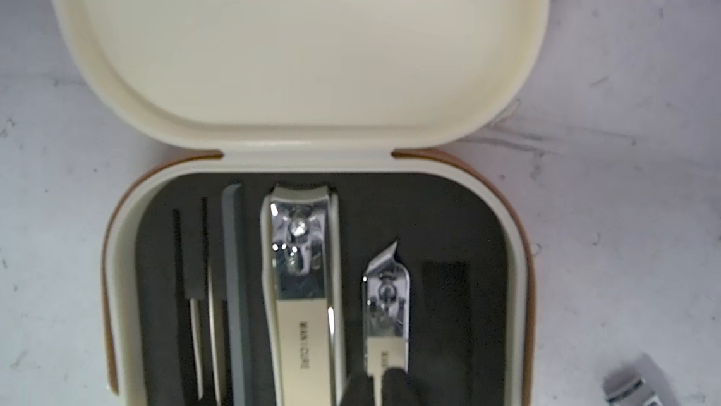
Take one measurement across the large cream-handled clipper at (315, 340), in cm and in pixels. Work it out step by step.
Physical size: about 1.9 cm
Endpoints: (270, 342), (342, 339)
Size in the image = sqrt((342 - 270)^2 + (342 - 339)^2) = 72 px
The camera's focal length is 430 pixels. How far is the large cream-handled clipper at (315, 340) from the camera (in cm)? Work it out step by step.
Depth = focal length * physical size / size in the image = 430 * 1.9 / 72 = 11.3 cm
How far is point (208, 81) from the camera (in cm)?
10.2
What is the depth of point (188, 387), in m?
0.12
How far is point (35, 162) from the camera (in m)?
0.13
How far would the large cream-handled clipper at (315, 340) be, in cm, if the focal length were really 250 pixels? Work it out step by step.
Depth = focal length * physical size / size in the image = 250 * 1.9 / 72 = 6.6 cm
